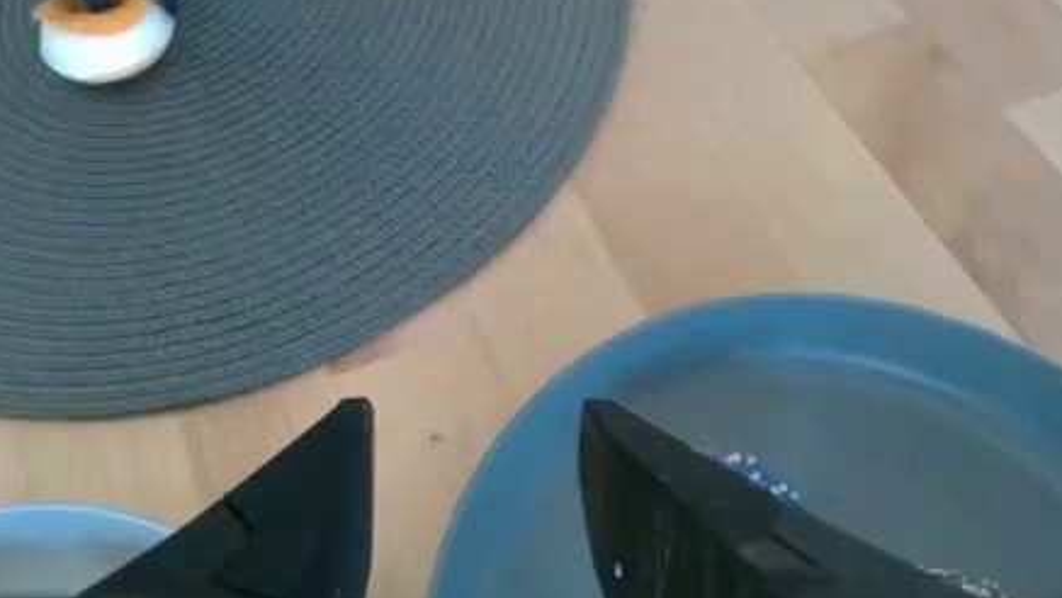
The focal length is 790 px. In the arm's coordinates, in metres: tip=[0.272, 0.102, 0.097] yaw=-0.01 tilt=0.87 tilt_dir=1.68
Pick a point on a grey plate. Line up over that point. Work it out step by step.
Grey plate: pixel (948, 448)
Where the gripper would land: (517, 574)
Offset right in the image ≈ 0.114 m
Offset up in the image ≈ 0.030 m
Image right, in the arm's axes = (cos(yaw), sin(yaw)) = (cos(-0.01), sin(-0.01)) = (1.000, -0.010)
Image up, in the arm's axes = (-sin(yaw), cos(yaw)) = (0.010, 1.000)
Move = offset right × image right + offset up × image up = 0.114 × (1.000, -0.010) + 0.030 × (0.010, 1.000) = (0.114, 0.029) m
Goal = tip + move = (0.272, 0.102) + (0.114, 0.029) = (0.386, 0.131) m
Length of the move = √(0.114² + 0.029²) = 0.118 m
Lined up already (within 0.02 m)? 0.118 ≥ 0.02, so no
